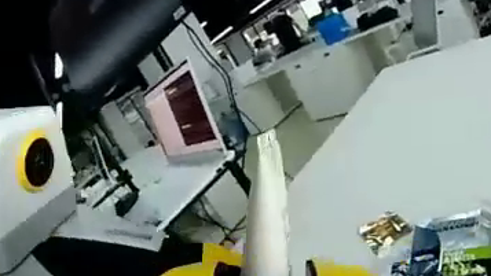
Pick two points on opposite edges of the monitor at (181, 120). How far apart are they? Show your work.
Real span ≈ 22.4 cm
Opposite edges: (163, 78), (196, 155)
Span in the image = √((196 − 163)² + (155 − 78)²) = 84 px
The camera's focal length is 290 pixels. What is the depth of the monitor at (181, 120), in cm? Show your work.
Depth = focal length × real span ÷ span in the image = 290 × 22.4 ÷ 84 = 77.3 cm
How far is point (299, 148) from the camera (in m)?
2.857
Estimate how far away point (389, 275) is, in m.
0.306
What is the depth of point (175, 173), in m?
0.785
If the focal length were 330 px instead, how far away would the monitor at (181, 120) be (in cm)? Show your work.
Depth = focal length × real span ÷ span in the image = 330 × 22.4 ÷ 84 = 88.0 cm
